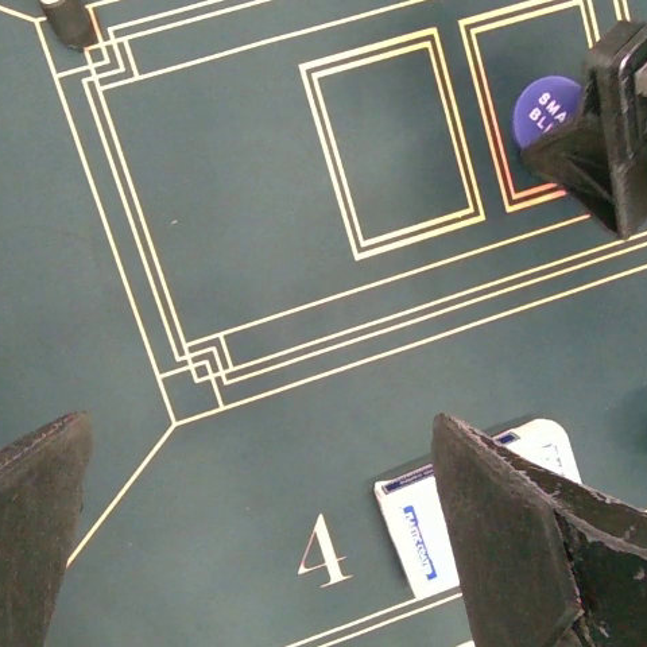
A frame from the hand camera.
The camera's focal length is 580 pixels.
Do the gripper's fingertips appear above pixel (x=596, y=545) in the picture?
Yes.
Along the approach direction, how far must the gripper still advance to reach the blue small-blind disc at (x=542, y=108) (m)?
Still 0.224 m.
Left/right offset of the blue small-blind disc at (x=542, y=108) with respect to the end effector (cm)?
14.8 cm right to line up with the blue small-blind disc at (x=542, y=108).
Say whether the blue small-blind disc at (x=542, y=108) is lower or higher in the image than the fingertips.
The blue small-blind disc at (x=542, y=108) is higher in the image.
